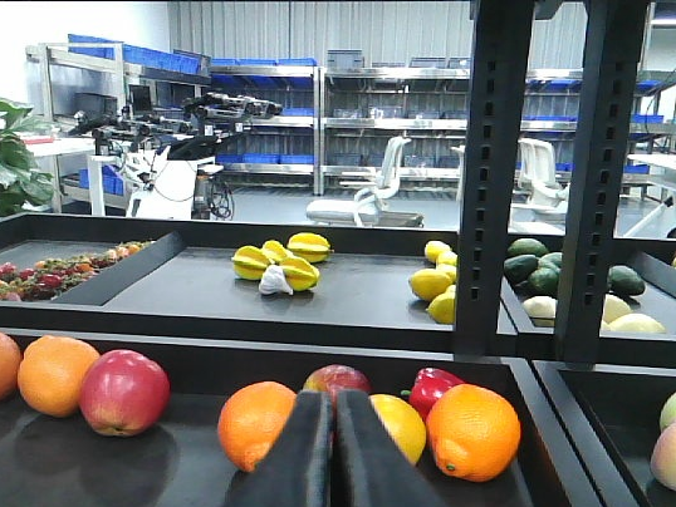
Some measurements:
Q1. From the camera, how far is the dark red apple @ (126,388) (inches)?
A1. Roughly 26.5 inches from the viewpoint.

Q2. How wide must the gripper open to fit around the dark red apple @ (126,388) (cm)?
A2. Roughly 9.1 centimetres.

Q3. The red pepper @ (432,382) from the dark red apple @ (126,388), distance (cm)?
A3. It's about 33.7 centimetres.

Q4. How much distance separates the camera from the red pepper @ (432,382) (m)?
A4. Estimated at 0.706 metres.

